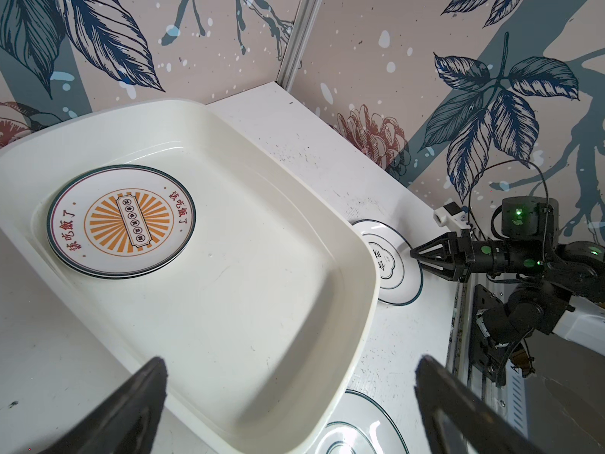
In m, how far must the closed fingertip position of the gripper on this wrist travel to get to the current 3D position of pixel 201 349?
0.281

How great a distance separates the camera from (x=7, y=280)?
0.283 metres

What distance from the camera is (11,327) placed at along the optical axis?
26.6 centimetres

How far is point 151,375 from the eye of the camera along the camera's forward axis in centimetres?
8.3

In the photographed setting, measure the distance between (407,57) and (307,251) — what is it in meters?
0.521

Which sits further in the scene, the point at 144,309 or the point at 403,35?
the point at 403,35

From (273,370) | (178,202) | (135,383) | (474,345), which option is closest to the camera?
(135,383)

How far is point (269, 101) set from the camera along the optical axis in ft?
2.330

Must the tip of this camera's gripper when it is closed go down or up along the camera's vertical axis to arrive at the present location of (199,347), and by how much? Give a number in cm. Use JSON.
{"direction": "down", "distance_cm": 9.6}

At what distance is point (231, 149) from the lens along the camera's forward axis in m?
0.468

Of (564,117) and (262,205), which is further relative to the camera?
(564,117)

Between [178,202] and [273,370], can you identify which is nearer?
[273,370]

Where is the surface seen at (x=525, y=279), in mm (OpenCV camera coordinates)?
(396, 87, 478)

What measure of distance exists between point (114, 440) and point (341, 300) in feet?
1.294

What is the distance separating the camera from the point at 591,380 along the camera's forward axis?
0.607 metres

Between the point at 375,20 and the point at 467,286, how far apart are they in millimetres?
636

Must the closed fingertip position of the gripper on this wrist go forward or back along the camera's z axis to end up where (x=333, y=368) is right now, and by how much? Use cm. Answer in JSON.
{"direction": "forward", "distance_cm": 23.0}

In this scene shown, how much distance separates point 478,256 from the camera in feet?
1.581

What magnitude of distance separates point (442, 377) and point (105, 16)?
53.0 centimetres

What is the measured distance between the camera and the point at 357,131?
2.633ft

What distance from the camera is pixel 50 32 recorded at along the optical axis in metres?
0.307

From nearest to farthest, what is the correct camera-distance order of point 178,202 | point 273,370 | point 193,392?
point 193,392, point 273,370, point 178,202

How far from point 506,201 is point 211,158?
1.770ft

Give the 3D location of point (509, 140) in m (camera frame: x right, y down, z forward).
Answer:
(0.486, -0.190, 0.621)

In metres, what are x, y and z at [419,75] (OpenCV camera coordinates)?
(0.288, -0.350, 0.639)

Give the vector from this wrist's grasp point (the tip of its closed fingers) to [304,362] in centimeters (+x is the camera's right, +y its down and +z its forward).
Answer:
(0.8, 13.2, 27.6)

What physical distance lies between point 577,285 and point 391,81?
55.0cm
